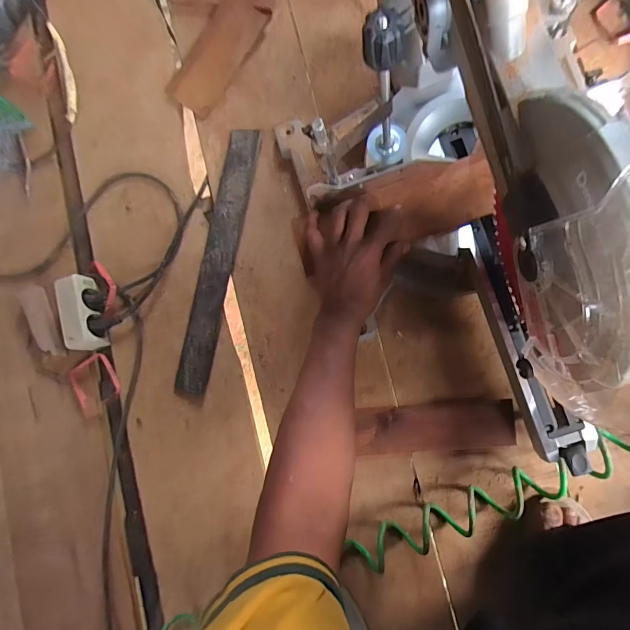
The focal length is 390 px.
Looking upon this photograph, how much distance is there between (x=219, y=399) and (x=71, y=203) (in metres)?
0.42

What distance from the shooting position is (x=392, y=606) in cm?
48.0

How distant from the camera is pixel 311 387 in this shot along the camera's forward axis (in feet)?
1.31

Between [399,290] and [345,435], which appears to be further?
[399,290]

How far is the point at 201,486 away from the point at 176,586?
0.15m

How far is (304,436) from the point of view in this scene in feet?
1.18

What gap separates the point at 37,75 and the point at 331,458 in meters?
0.81

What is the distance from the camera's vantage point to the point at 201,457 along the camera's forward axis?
575mm

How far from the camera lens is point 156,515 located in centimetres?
56.3

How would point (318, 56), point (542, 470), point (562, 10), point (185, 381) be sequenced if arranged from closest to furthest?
point (562, 10)
point (542, 470)
point (185, 381)
point (318, 56)

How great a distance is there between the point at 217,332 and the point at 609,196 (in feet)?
1.65

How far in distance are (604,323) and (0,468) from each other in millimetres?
808

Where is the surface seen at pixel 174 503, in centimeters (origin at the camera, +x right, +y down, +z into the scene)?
(-20.2, 28.1, 56.8)

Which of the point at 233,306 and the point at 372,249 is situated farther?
the point at 233,306

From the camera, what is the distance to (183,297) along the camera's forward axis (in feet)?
2.12

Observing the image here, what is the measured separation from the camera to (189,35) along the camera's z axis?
705 millimetres

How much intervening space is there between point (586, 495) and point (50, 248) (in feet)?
2.91

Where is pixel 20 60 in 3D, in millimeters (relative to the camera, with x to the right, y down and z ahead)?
(-469, -404, 754)

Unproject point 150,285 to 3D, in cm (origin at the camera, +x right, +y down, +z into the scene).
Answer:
(-24.2, -3.8, 63.3)

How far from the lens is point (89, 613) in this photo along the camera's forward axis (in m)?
0.58

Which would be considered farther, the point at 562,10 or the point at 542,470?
the point at 542,470

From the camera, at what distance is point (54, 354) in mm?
630

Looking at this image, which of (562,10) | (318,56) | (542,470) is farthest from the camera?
(318,56)
